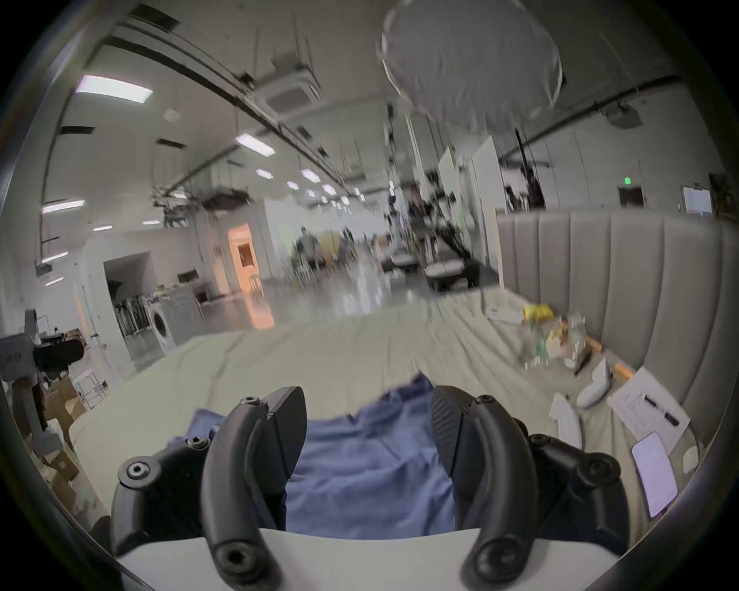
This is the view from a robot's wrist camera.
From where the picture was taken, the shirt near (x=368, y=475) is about 268 millimeters away.
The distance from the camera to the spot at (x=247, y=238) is 6480 millimeters.
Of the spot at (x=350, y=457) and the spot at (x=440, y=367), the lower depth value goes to the spot at (x=350, y=457).
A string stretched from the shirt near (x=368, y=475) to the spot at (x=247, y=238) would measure 7776 millimeters.
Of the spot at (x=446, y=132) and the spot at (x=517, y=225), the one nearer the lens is the spot at (x=517, y=225).
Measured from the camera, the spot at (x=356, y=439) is 350 millimeters away.
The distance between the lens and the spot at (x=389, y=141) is 6065 millimeters.
